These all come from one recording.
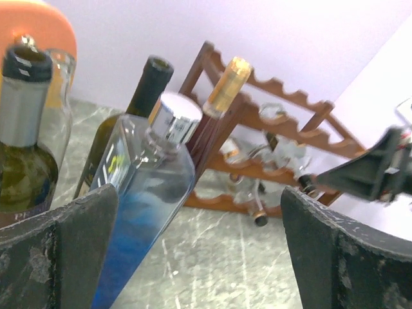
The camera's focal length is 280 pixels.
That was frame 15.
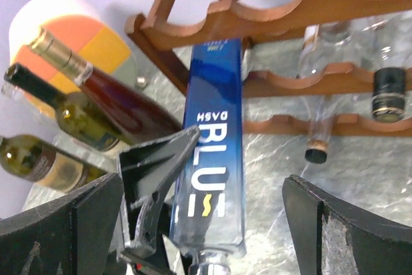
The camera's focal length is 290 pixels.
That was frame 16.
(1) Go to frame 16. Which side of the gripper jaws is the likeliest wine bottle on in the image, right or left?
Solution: Left.
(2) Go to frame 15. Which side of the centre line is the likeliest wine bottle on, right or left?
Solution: Left.
